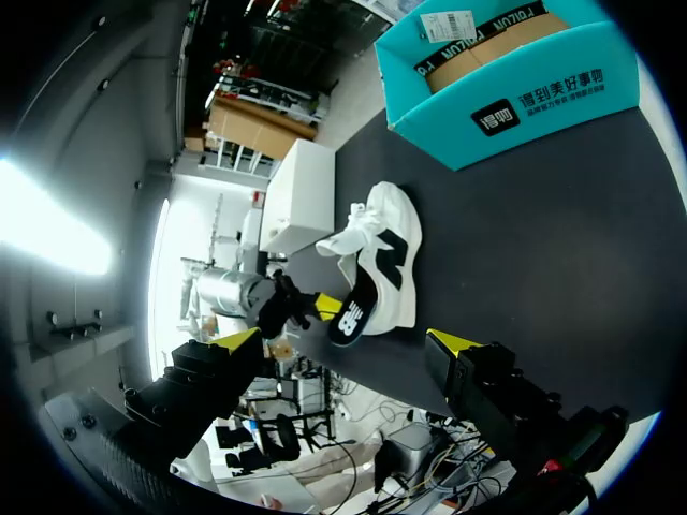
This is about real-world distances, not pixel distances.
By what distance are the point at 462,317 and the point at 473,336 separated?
3.6 cm

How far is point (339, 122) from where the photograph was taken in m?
2.590

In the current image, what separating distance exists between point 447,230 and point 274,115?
3.431 m

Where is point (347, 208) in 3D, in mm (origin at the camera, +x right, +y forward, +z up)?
(9, 625, 121)

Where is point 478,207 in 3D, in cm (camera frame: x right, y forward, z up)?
(20.6, 30.0, 6.8)

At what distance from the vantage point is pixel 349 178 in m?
0.640

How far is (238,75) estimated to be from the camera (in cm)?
231.8

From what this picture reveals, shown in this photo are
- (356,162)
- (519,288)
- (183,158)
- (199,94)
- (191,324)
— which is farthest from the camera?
(183,158)

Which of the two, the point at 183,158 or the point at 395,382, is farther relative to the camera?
the point at 183,158

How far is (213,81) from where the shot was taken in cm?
293.3

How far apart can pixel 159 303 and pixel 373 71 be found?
17.427 ft

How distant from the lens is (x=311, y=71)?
3424 millimetres

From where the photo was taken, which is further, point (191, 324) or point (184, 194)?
point (184, 194)

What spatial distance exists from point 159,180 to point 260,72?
10.487 feet

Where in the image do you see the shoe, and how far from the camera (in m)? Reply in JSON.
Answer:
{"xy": [378, 239], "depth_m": 0.381}

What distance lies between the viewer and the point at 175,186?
3.829m

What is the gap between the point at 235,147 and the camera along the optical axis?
401.1cm

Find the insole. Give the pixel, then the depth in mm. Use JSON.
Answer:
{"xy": [351, 311], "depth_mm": 352}

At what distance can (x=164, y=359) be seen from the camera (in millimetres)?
1456
